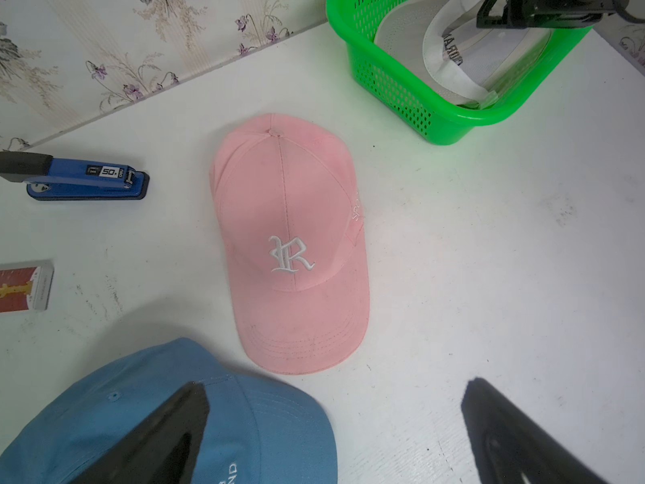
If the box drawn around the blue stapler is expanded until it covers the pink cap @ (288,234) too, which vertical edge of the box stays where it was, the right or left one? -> left
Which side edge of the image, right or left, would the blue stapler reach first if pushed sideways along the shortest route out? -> left
